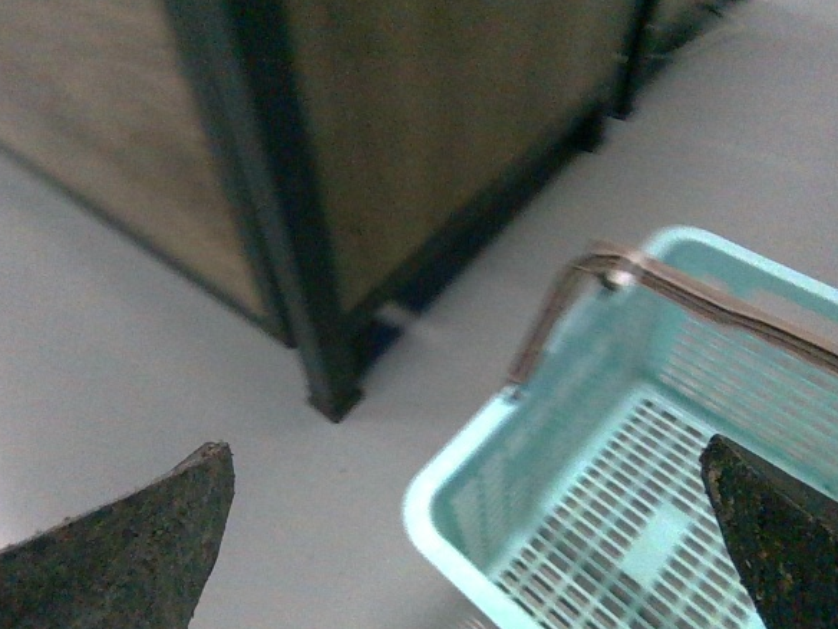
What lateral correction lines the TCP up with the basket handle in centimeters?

18 to the right

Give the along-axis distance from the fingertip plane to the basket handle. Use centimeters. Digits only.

13

